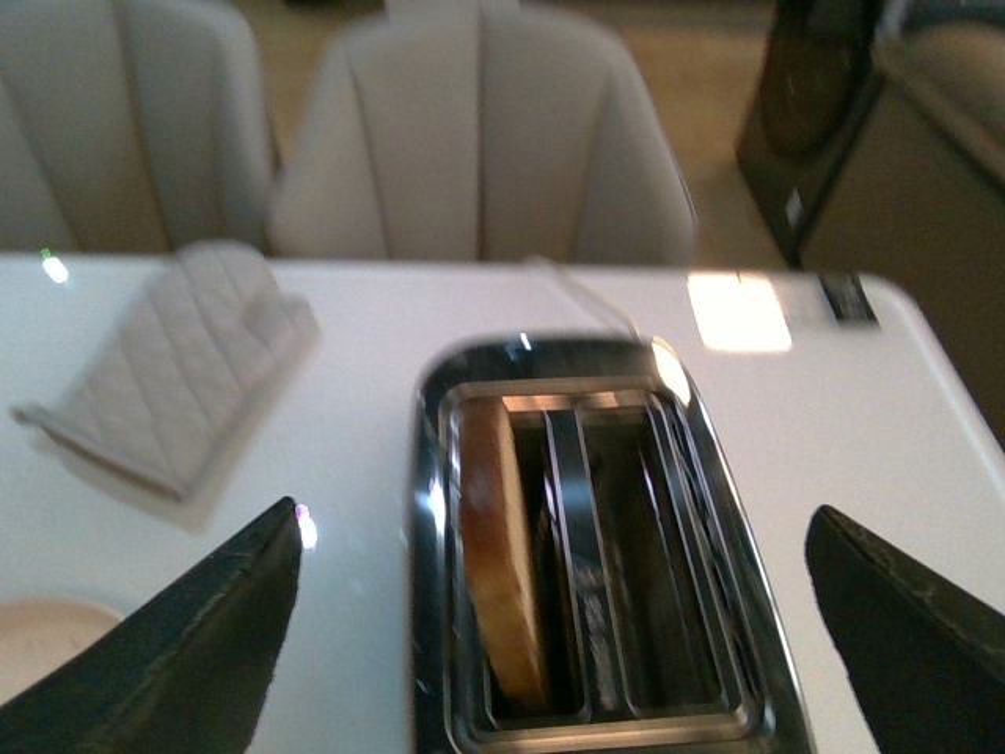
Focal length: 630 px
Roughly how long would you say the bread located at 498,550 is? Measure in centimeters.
Approx. 14.0 centimeters.
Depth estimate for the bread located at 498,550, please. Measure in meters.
Approx. 0.233 meters.
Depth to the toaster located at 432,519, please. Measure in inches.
Approx. 11.2 inches.
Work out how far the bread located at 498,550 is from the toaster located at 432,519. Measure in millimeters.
Approx. 59 millimeters.
